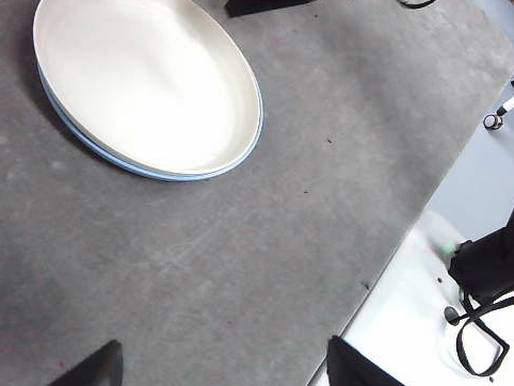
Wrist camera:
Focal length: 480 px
**Question:** How far is the white plate near <145, 77> displaced sideways from the gripper fingers?
**Answer:** My estimate is 7.5 cm left.

**Question:** How far above or below the gripper's pointing line is the white plate near <145, 77> in the wrist camera image?
**Answer:** It's 5.2 cm up.

**Question:** Along the approach direction, how far must the gripper still advance to reach the white plate near <145, 77>?
**Answer:** I'd say 35.8 cm.

